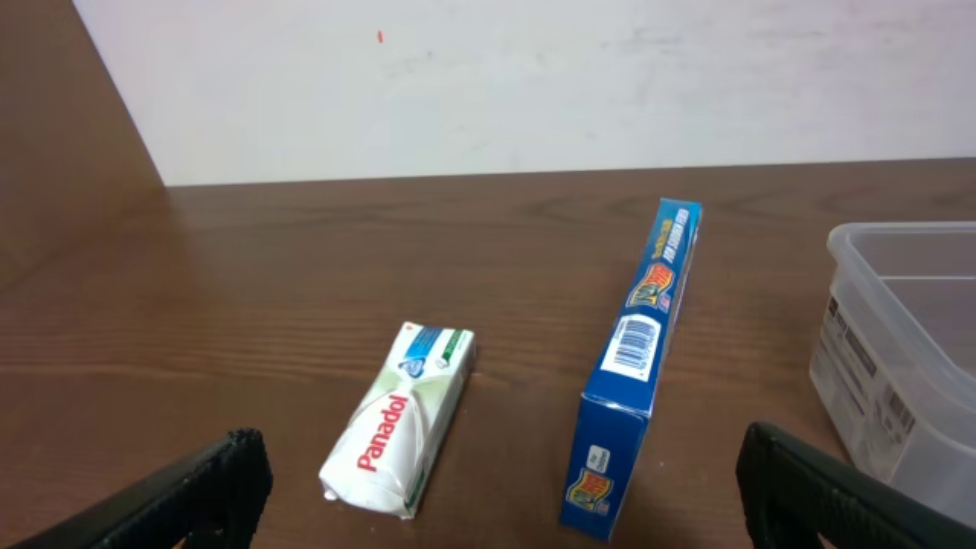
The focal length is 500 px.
**Question:** Any idea how wide the white Panadol box at [400, 420] is?
**Answer:** roughly 5.2 cm

**Question:** What's the distance from my viewpoint to the white Panadol box at [400, 420]?
**Answer:** About 27.4 cm from the camera.

**Question:** Where along the depth axis is the blue box at [638, 366], counting from the camera?
**Answer:** Estimated at 19.2 cm.

